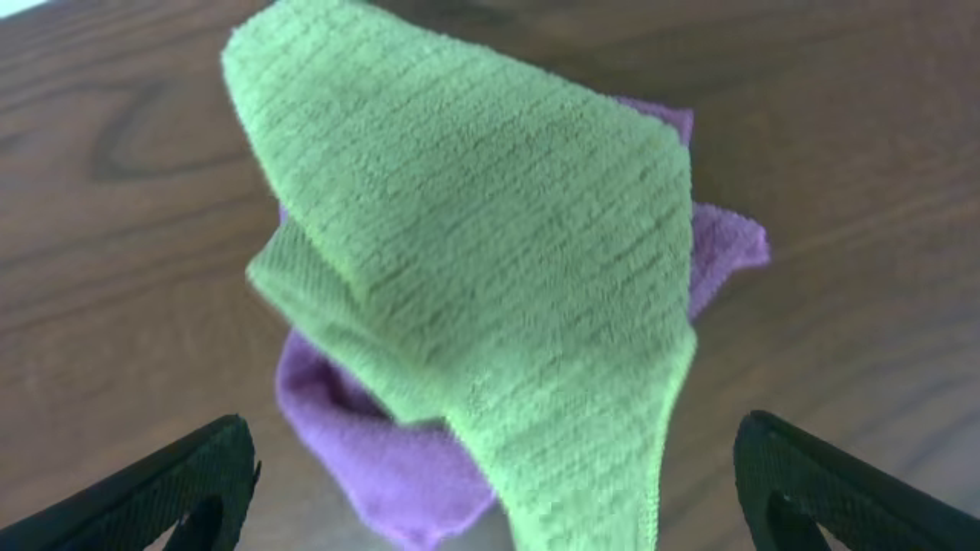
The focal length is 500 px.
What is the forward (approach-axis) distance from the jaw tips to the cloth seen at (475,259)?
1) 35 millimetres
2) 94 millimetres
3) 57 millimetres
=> 3
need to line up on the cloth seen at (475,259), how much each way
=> Left: 3 millimetres, up: 17 millimetres
